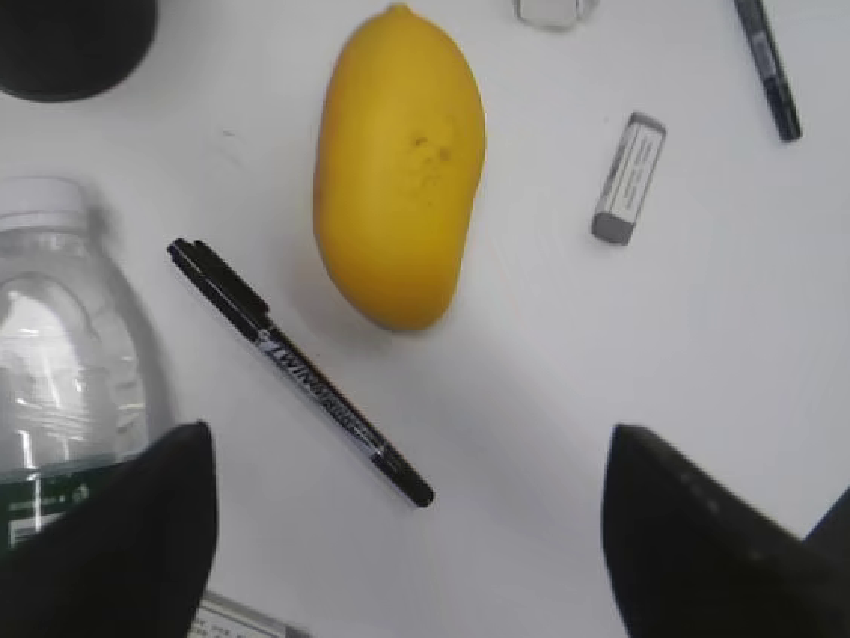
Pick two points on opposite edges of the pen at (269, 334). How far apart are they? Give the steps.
Physical span ≈ 13.8 cm
Edge pixels: (175, 240), (433, 498)
Span in pixels = √((433 − 175)² + (498 − 240)²) = 365 px
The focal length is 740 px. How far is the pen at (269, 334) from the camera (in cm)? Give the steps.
Depth = focal length × physical span / span in pixels = 740 × 13.8 / 365 = 28.0 cm
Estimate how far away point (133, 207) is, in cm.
28.6
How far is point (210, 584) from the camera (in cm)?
27.0
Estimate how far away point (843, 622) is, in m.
0.067
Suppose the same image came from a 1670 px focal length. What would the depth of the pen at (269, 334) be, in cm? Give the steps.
Depth = focal length × physical span / span in pixels = 1670 × 13.8 / 365 = 63.1 cm
